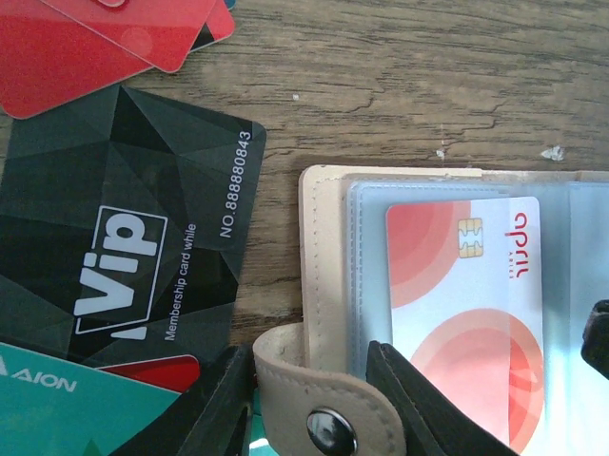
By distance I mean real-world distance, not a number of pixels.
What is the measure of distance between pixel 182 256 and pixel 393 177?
0.061 m

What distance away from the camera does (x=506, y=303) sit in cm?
11.2

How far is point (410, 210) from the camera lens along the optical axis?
10.1 centimetres

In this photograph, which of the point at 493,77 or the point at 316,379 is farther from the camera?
the point at 493,77

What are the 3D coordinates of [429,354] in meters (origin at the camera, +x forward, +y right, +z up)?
(0.104, 0.034, -0.035)

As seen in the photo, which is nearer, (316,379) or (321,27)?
(316,379)

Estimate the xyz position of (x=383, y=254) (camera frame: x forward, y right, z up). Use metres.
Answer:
(0.099, 0.020, -0.006)

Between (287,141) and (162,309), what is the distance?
0.173 feet

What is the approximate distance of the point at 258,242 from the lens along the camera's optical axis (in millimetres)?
97

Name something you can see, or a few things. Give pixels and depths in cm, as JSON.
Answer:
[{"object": "black VIP card", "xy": [143, 256], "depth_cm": 8.8}, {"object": "white-and-red card", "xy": [467, 322], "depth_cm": 10.8}, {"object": "teal card", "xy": [57, 405], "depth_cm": 8.3}]

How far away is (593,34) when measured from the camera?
132mm

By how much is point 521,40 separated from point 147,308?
0.140 meters

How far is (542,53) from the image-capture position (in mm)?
125

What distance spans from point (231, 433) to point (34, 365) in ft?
0.151

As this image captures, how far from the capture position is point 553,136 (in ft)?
0.423

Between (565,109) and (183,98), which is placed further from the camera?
(565,109)

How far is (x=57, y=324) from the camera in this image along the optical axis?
8.3 cm

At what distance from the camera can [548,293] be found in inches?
4.65
